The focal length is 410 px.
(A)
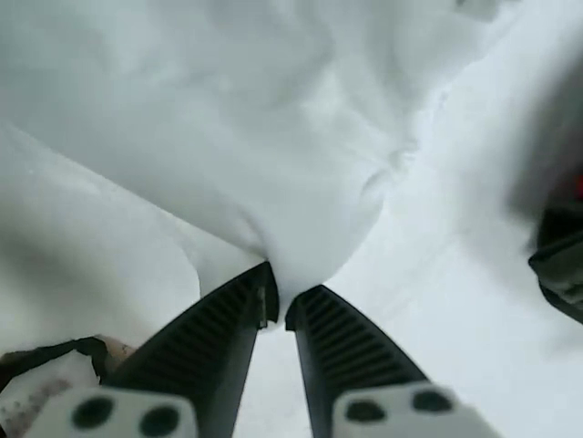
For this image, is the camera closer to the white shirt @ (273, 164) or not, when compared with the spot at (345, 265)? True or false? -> True.
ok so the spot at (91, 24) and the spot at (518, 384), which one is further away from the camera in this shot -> The spot at (518, 384).
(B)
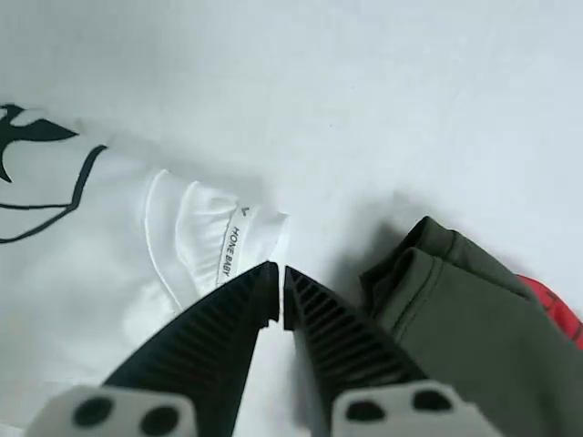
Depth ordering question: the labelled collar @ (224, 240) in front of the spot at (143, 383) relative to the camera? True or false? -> False.
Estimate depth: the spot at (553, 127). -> 10.8 inches.
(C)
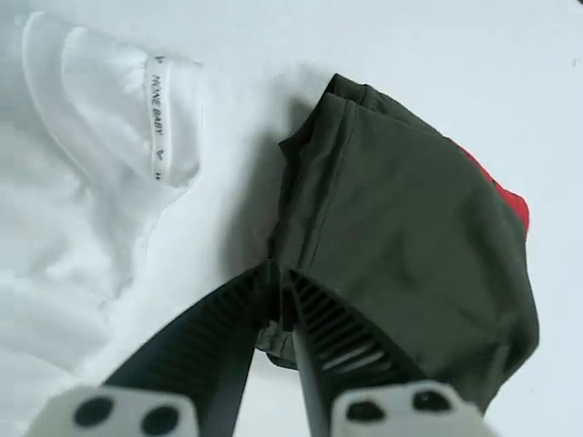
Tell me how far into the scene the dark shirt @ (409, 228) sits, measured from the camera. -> 8.9 inches.
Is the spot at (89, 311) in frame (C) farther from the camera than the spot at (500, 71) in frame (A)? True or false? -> True.
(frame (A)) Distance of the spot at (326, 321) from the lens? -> 4.1 inches.
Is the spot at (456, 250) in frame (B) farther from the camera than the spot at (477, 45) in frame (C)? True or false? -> False.
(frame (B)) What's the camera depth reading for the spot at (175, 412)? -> 2.8 inches.
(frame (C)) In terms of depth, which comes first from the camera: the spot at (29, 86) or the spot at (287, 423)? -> The spot at (29, 86).
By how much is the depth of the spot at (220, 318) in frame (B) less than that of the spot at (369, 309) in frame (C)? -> 4.6 inches.
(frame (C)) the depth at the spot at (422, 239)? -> 9.1 inches.
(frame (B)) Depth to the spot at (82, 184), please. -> 9.0 inches.
